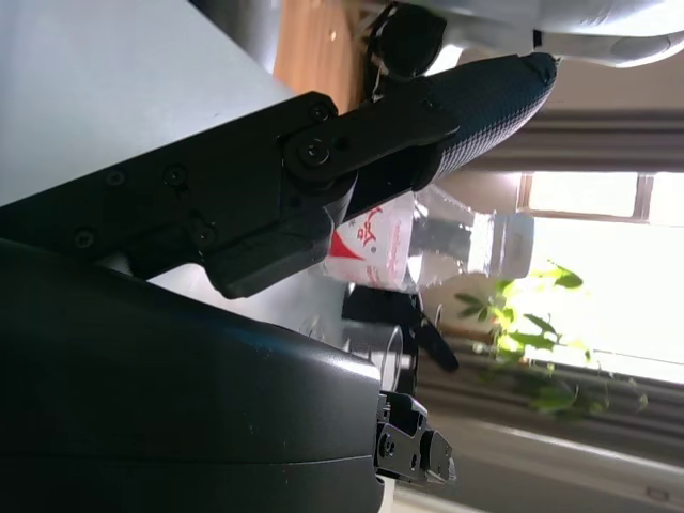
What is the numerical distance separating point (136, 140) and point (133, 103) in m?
0.016

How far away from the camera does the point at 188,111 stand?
0.219m

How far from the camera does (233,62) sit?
247 millimetres

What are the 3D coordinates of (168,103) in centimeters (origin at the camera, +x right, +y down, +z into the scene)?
(-9.0, -7.7, 20.7)

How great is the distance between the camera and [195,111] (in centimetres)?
22.4

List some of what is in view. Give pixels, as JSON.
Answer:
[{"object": "bottle", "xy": [426, 241]}]

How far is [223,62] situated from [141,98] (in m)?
0.065

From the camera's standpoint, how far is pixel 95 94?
0.172m

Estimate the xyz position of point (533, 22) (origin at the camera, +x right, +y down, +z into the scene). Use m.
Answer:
(0.128, -0.164, 0.291)

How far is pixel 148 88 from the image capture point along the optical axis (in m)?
0.195

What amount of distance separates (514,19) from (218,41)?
20.2 cm

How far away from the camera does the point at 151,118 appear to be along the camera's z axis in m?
0.198

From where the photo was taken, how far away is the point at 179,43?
0.680 ft

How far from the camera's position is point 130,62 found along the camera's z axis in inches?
7.26
